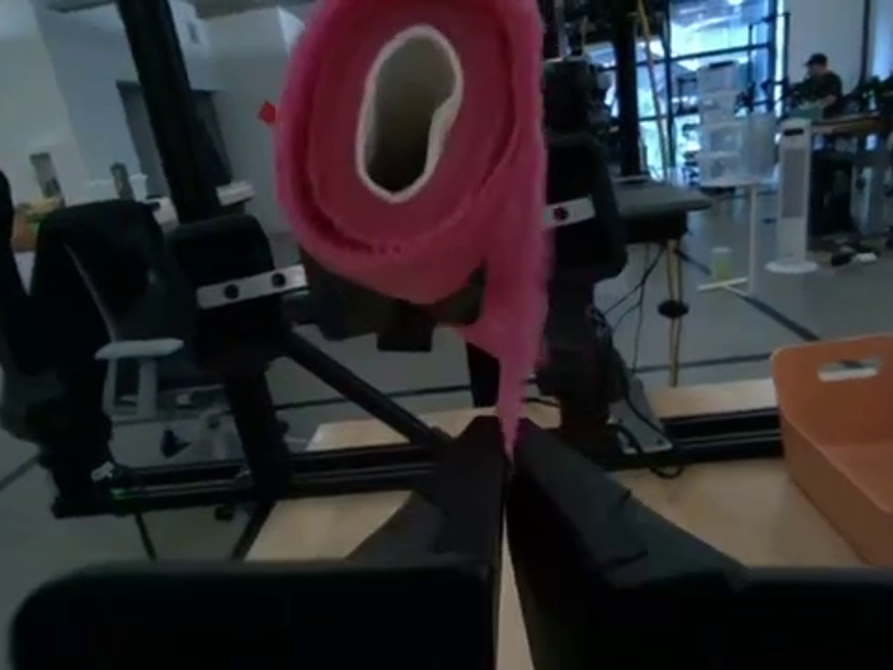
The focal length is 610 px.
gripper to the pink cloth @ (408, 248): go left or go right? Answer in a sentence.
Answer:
Relative to the gripper, the pink cloth @ (408, 248) is on the left.
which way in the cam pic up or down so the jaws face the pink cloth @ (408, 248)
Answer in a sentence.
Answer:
To face the pink cloth @ (408, 248) head-on, the arm should shift in its camera frame up.
